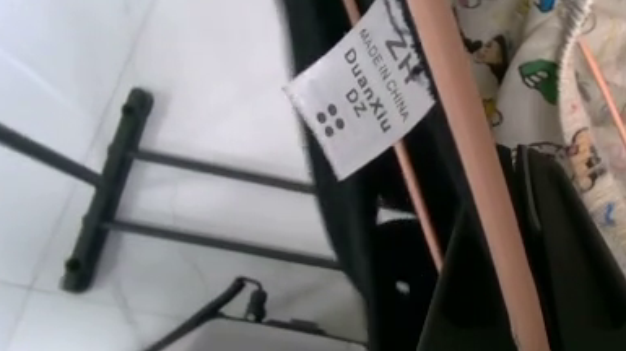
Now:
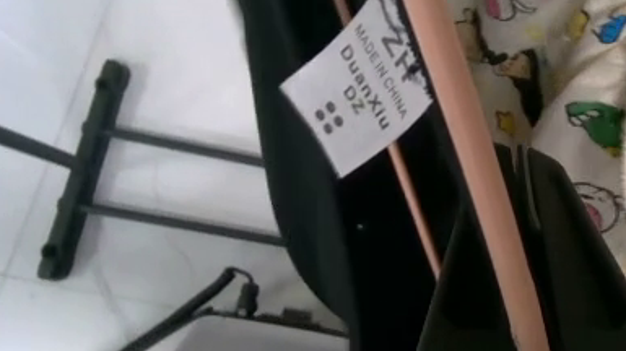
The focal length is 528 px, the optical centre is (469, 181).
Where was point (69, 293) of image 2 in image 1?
[89, 305]
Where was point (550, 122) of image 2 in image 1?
[509, 85]
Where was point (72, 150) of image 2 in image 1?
[98, 169]
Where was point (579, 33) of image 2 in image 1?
[526, 7]
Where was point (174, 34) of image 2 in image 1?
[195, 65]
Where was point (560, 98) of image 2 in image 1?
[514, 61]
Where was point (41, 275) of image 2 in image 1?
[64, 288]
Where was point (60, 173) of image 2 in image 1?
[86, 191]
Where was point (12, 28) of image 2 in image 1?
[49, 60]
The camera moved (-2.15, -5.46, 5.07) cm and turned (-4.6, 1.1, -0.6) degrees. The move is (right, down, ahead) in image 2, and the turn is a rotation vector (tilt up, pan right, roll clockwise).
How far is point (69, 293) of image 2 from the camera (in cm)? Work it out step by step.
Match in image 1: (89, 305)
Lens distortion: too large to triangulate
Depth by eye: about 93.8 cm
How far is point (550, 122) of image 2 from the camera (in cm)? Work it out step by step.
Match in image 1: (509, 85)
Lens distortion: small
Without the rotation = (509, 85) rotated by (4.6, -1.1, 0.6) degrees = (501, 41)
Shift in y = 41 - 122 = -81 px
Pixels from centre = 41 - 181 = -140 px
Depth = (focal length * move down - pixels from centre * move ahead) / shift = (528 * (-5.46) - (-140) * 5.07) / (-81) = (-2882.88 - (-709.8)) / (-81) = -2173.08 / (-81) = 26.8 cm
